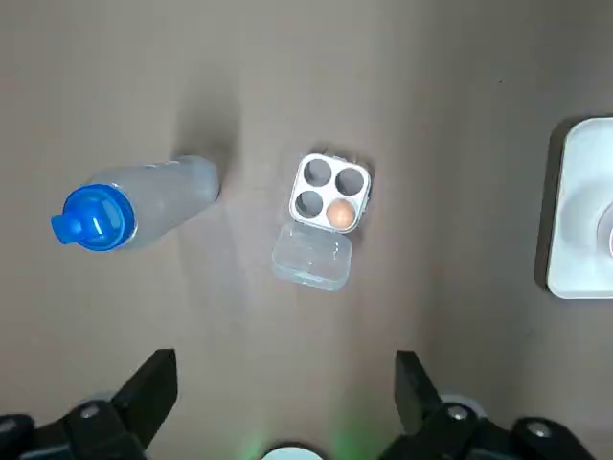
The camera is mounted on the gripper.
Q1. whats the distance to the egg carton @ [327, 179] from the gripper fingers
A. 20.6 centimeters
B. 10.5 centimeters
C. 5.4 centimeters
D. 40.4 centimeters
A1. D

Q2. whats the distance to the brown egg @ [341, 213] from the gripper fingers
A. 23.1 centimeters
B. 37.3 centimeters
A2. B

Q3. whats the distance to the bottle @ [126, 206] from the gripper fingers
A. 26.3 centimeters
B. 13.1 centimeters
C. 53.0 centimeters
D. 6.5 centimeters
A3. A

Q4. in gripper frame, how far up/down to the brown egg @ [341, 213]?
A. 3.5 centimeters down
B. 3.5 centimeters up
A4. B

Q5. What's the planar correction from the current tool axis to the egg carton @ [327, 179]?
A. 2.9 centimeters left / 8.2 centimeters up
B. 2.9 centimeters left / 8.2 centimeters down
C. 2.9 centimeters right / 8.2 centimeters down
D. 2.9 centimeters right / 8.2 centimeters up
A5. D

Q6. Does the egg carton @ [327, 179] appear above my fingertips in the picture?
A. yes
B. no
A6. A

